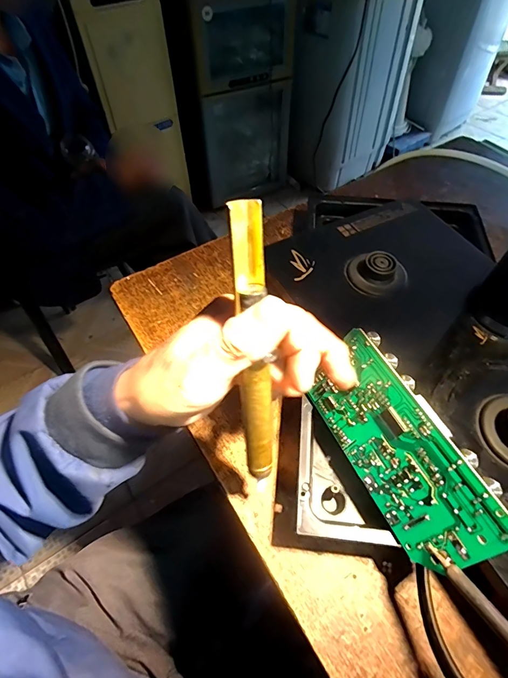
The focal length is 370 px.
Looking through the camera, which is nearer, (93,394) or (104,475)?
(93,394)

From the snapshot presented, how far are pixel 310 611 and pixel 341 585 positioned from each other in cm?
2.7

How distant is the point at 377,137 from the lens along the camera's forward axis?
1.721 m

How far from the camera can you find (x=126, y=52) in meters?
1.038

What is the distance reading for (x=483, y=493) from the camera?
20.5cm

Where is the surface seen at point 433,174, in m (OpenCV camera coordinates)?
(0.254, -0.233, 0.525)

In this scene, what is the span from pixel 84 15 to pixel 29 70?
1.605 feet

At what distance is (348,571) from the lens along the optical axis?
25.9cm

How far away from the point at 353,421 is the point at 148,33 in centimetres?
126.2

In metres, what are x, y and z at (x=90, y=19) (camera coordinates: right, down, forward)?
(-0.405, -0.792, 0.921)

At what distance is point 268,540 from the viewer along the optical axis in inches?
10.57

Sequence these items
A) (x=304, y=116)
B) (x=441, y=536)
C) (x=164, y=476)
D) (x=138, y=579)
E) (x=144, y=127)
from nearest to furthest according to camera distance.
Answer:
1. (x=441, y=536)
2. (x=138, y=579)
3. (x=164, y=476)
4. (x=144, y=127)
5. (x=304, y=116)

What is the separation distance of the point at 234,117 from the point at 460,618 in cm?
167.5

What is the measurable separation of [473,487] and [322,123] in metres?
1.608

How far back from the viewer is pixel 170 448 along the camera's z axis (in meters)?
0.997

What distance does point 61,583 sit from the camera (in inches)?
18.38

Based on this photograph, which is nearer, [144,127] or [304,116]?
[144,127]

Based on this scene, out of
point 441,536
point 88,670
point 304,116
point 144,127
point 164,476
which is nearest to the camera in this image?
point 441,536

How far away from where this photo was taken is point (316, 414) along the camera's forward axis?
0.968ft

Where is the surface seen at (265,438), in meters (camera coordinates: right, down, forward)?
(0.007, 0.063, 0.237)

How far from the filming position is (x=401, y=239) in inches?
16.96

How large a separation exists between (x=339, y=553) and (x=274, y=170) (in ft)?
5.242

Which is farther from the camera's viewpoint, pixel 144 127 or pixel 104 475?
pixel 144 127
